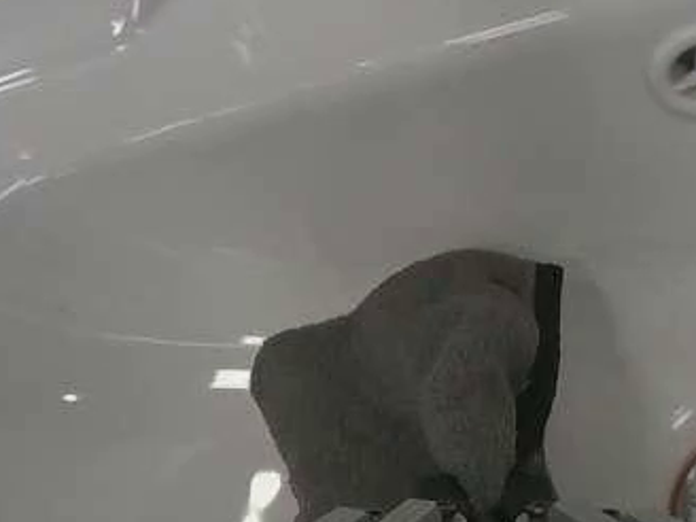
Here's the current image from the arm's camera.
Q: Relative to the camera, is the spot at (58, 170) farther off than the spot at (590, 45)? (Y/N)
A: Y
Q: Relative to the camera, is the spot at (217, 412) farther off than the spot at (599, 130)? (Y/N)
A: Y
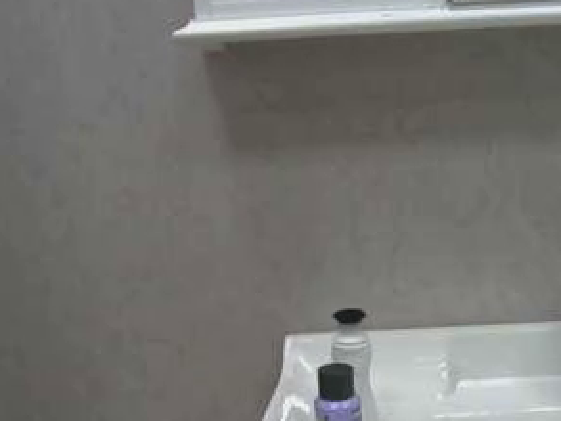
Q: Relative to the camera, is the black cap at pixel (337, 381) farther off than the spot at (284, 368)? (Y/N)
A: N
